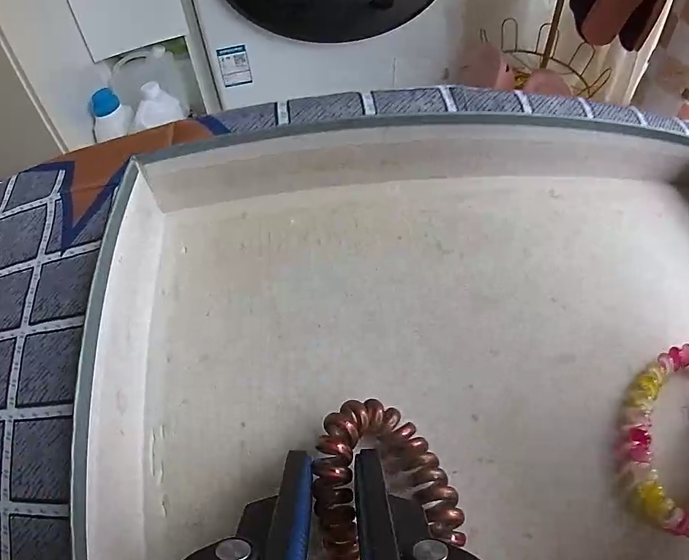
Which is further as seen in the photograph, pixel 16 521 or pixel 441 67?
pixel 441 67

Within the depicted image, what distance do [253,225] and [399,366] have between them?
0.085m

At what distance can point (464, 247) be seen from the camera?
17.4cm

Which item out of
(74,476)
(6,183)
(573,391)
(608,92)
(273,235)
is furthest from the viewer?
(608,92)

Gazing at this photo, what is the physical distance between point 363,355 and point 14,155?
2.882ft

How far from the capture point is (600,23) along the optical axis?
2.094 ft

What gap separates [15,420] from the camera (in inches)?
5.66

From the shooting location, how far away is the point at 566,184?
194 millimetres

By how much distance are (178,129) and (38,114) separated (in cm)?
65.3

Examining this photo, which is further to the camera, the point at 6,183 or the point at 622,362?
the point at 6,183

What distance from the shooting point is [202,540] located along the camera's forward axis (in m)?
0.118

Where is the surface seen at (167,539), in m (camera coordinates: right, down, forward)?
(-0.057, 0.081, 0.119)

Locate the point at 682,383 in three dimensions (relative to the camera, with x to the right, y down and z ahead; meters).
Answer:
(0.132, 0.034, 0.137)

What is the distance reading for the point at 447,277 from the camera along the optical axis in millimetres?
167

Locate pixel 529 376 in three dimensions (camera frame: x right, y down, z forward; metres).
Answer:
(0.064, 0.032, 0.143)

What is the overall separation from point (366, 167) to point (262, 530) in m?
0.147

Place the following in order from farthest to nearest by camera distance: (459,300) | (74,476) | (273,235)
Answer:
(273,235), (459,300), (74,476)

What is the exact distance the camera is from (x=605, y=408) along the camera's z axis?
13.5 centimetres

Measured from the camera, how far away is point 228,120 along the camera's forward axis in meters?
0.219

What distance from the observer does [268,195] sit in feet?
0.628

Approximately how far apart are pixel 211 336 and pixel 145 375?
28 mm

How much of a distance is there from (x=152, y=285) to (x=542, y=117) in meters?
0.180

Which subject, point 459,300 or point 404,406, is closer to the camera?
point 404,406
